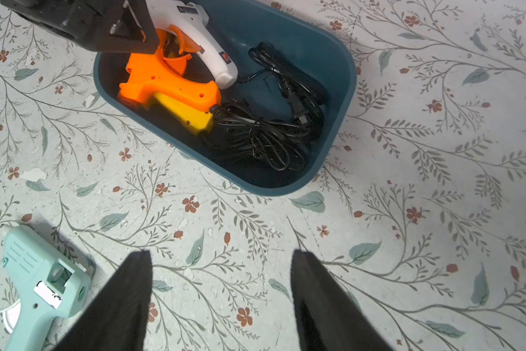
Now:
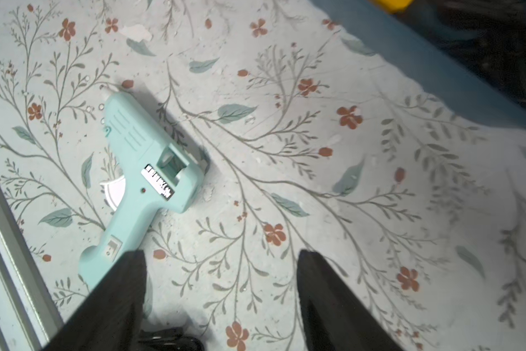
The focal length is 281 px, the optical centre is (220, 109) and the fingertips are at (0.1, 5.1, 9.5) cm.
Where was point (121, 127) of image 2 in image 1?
[16, 255]
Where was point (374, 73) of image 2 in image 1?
[201, 170]
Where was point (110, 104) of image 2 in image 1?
[7, 239]
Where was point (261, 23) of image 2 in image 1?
[127, 150]
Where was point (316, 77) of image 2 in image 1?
[166, 181]
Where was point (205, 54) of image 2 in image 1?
[88, 180]
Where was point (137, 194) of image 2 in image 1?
[30, 311]
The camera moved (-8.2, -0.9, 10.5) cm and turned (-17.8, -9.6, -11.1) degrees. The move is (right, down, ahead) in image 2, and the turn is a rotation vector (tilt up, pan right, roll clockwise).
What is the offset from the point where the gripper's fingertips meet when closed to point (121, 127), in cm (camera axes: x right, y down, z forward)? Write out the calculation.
Match in image 1: (16, 255)
Lens distortion: small
With the camera's turn undone = (16, 255) rotated by (17.8, 9.6, 11.1) degrees = (81, 119)
Disparity in x = 81 - 121 = -40 px
Pixels from centre = 81 - 220 = -139 px
Depth = (focal length × move right - pixels from centre × move ahead) / disparity = (281 × (-8.2) - (-139) × 10.5) / (-40) = (-2304.2 - (-1459.5)) / (-40) = -844.7 / (-40) = 21.1 cm
Right of the camera = (x - centre x) × depth / focal length = (121 - 220) × 21.1 / 281 = -7.4 cm
Down from the camera = (y - centre y) × depth / focal length = (127 - 109) × 21.1 / 281 = 1.4 cm
Offset = (right, down, depth) - fingertips = (-7.4, 1.4, 21.1) - (0.1, 5.1, 9.5) = (-7.5, -3.7, 11.6) cm
Between the fingers? no
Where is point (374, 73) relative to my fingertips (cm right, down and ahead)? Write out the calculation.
Match in image 1: (201, 170)
Lens distortion: small
With the camera's turn undone = (201, 170) rotated by (17.8, 9.6, 11.1) degrees = (245, 82)
Disparity in x = 245 - 374 = -129 px
Pixels from centre = 245 - 220 = 25 px
Depth = (focal length × move right - pixels from centre × move ahead) / disparity = (281 × (-8.2) - 25 × 10.5) / (-129) = (-2304.2 - 262.5) / (-129) = -2566.7 / (-129) = 19.9 cm
Right of the camera = (x - centre x) × depth / focal length = (374 - 220) × 19.9 / 281 = 10.9 cm
Down from the camera = (y - centre y) × depth / focal length = (73 - 109) × 19.9 / 281 = -2.5 cm
Offset = (right, down, depth) - fingertips = (10.9, -2.5, 19.9) - (0.1, 5.1, 9.5) = (10.8, -7.6, 10.4) cm
Between the fingers? no
